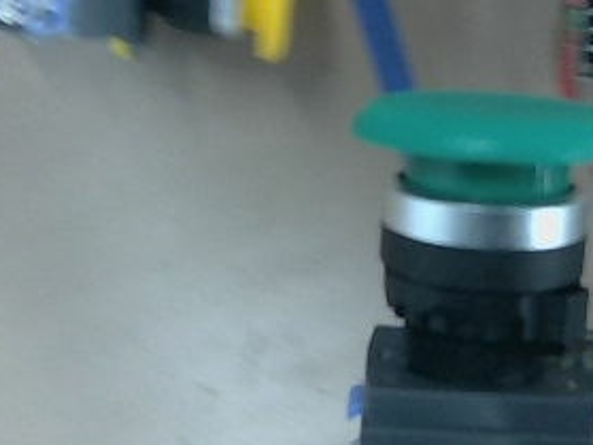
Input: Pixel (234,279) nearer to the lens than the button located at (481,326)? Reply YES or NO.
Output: NO.
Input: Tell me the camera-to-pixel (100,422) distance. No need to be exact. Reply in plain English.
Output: Close to 347 mm.
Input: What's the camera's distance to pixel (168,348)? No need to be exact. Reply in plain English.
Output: 339 mm.
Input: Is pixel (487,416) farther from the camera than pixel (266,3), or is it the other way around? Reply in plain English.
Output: The more distant is pixel (266,3).
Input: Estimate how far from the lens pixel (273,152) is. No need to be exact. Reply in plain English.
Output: Estimated at 315 mm.
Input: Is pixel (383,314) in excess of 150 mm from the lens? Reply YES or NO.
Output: YES.
